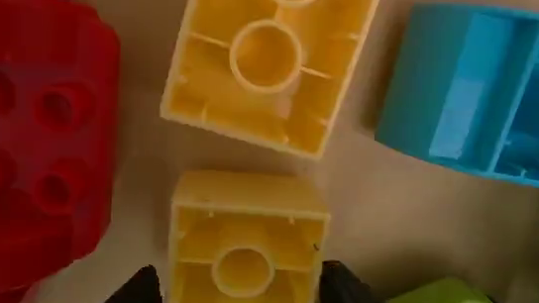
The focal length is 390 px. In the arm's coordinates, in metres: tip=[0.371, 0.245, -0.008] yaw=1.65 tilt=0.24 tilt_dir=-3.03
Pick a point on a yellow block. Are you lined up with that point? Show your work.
Yellow block: pixel (246, 200)
Spot straight below the gripper: (242, 284)
Error right in the image ≈ 0.001 m
Error up in the image ≈ 0.024 m
Image right, in the arm's axes = (cos(yaw), sin(yaw)) = (cos(1.65), sin(1.65)) = (-0.079, 0.997)
Image up, in the arm's axes = (-sin(yaw), cos(yaw)) = (-0.997, -0.079)
Move = error right × image right + error up × image up = 0.001 × (-0.079, 0.997) + 0.024 × (-0.997, -0.079) = (-0.024, -0.001) m
Goal = tip + move = (0.371, 0.245) + (-0.024, -0.001) = (0.347, 0.244) m
Distance to move = √((-0.024)² + (-0.001)²) = 0.024 m
Lined up (within 0.02 m)? 0.024 ≥ 0.02, so no
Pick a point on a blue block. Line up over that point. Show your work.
Blue block: pixel (466, 91)
Spot straight below the gripper: (242, 284)
Error right in the image ≈ 0.046 m
Error up in the image ≈ 0.048 m
Image right, in the arm's axes = (cos(yaw), sin(yaw)) = (cos(1.65), sin(1.65)) = (-0.079, 0.997)
Image up, in the arm's axes = (-sin(yaw), cos(yaw)) = (-0.997, -0.079)
Move = error right × image right + error up × image up = 0.046 × (-0.079, 0.997) + 0.048 × (-0.997, -0.079) = (-0.051, 0.042) m
Goal = tip + move = (0.371, 0.245) + (-0.051, 0.042) = (0.320, 0.287) m
Distance to move = √((-0.051)² + 0.042²) = 0.066 m
Already lined up (within 0.02 m)? 0.066 ≥ 0.02, so no
